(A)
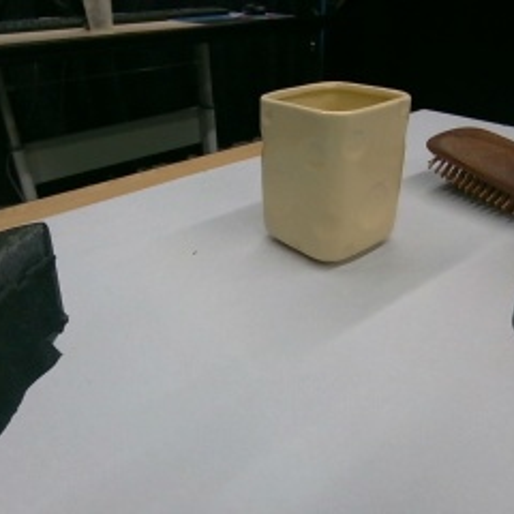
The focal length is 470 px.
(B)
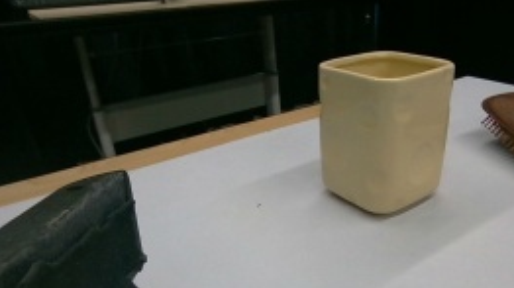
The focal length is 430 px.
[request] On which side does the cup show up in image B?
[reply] right
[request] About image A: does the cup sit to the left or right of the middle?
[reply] right
